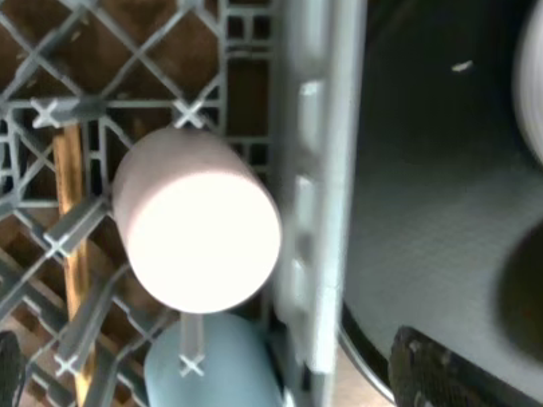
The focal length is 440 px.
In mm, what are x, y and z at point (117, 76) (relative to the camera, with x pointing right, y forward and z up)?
(-82, 222, 68)

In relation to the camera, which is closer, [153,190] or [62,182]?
[153,190]

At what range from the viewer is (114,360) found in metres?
0.258

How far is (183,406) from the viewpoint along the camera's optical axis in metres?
0.198

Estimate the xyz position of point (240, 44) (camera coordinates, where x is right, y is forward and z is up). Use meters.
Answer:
(-0.017, 0.232, 0.085)

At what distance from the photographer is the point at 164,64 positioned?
0.230 m

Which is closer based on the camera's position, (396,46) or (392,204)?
(396,46)

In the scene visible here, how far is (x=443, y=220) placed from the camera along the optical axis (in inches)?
11.27

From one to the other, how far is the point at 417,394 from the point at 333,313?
90mm

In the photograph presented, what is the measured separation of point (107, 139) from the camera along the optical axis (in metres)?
0.229

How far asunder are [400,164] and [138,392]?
213 millimetres

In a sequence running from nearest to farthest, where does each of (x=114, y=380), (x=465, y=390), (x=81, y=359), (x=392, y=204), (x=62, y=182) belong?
(x=465, y=390) < (x=81, y=359) < (x=62, y=182) < (x=114, y=380) < (x=392, y=204)

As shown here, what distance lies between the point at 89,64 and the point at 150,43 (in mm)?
37

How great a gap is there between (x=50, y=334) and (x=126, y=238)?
0.150 m

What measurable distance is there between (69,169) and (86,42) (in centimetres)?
6.9

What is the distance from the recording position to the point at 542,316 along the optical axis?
12.42 inches

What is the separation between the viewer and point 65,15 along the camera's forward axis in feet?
0.699

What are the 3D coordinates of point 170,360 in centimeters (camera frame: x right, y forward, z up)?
(-5.4, 22.6, -8.3)

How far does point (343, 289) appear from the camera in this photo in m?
0.288

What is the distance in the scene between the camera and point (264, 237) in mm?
166

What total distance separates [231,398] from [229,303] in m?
0.058

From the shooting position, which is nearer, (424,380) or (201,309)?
(424,380)

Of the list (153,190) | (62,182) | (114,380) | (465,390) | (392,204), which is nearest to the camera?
(465,390)
